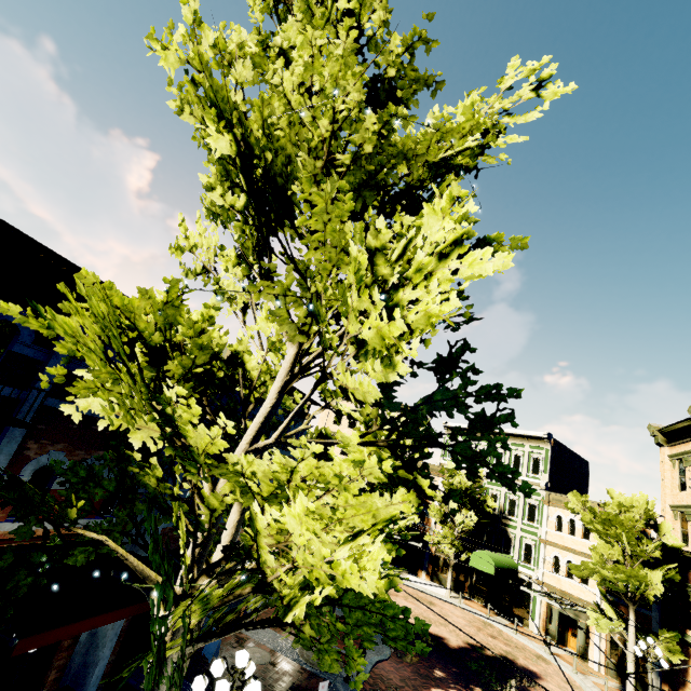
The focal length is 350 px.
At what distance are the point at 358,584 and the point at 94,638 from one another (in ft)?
33.7

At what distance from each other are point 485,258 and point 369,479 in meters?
2.76

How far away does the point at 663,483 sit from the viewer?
22.2m

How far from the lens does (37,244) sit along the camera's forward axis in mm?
6516

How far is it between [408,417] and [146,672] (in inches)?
143

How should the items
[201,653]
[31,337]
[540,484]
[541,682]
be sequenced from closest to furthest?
1. [31,337]
2. [201,653]
3. [541,682]
4. [540,484]

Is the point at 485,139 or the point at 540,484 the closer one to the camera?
the point at 485,139

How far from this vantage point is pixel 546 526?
2688cm

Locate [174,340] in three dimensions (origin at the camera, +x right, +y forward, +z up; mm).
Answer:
(-3212, 6484, 91)

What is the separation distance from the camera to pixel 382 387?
4746 mm

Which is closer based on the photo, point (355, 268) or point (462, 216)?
point (355, 268)

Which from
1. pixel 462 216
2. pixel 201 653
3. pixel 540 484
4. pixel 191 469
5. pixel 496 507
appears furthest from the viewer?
pixel 496 507

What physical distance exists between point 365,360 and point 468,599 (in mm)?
33086

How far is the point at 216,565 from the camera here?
4902 millimetres

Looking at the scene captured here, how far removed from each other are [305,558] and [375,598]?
1578 millimetres

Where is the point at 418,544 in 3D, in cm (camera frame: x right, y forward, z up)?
(616, 2922, -1685)

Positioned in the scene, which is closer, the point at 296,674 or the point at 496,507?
the point at 296,674

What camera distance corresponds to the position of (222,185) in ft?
18.3

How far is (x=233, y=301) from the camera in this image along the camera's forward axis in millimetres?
9078

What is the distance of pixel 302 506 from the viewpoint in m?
3.48

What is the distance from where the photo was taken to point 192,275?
9.84 metres

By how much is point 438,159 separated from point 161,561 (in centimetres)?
861

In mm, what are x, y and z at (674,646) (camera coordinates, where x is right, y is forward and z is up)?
(16786, 17641, -15353)
